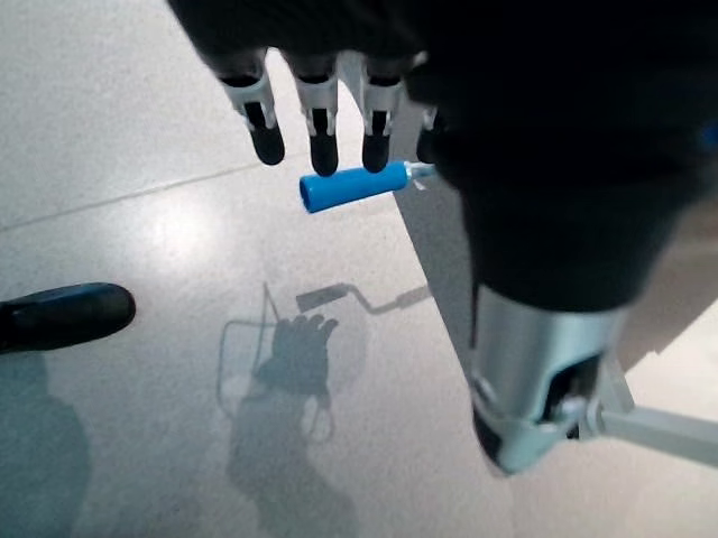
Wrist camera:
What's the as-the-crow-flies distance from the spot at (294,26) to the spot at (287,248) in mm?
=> 455
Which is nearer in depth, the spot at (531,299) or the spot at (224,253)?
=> spot at (531,299)
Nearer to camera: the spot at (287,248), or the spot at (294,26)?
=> spot at (294,26)
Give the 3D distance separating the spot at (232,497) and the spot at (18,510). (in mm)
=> 224
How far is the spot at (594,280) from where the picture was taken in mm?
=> 92
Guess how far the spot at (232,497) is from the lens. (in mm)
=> 442
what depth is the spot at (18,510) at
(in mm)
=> 375
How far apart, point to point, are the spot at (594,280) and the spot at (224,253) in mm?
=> 469
